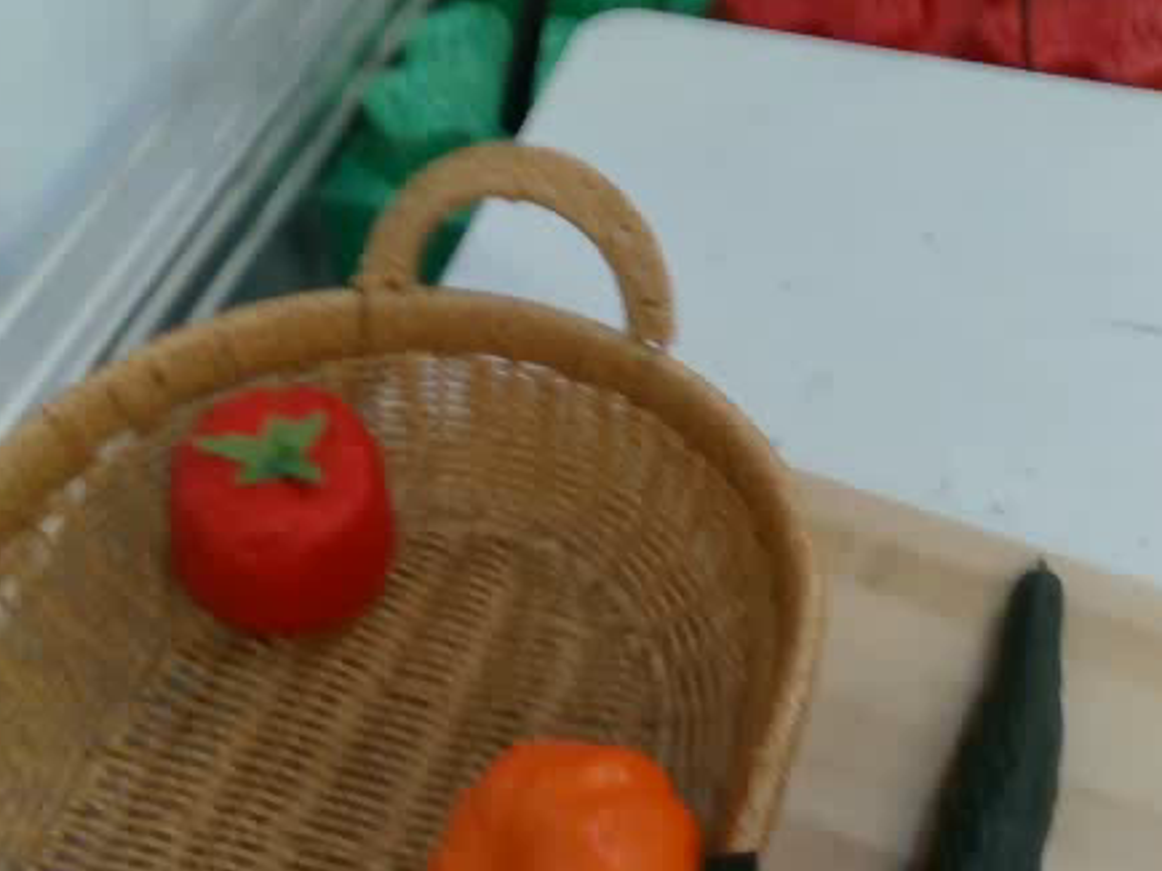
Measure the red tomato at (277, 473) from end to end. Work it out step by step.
Real size ~ 7.8 cm
Opposite edges: (271, 388), (290, 631)
Size in pixels = sqrt((290 - 271)**2 + (631 - 388)**2) = 244 px
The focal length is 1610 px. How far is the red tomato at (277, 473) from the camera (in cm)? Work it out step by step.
Depth = focal length * real size / size in pixels = 1610 * 7.8 / 244 = 51.5 cm
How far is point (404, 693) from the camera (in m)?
0.524
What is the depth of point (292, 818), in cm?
49.4
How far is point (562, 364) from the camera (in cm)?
54.5
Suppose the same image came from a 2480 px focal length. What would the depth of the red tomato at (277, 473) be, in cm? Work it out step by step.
Depth = focal length * real size / size in pixels = 2480 * 7.8 / 244 = 79.3 cm
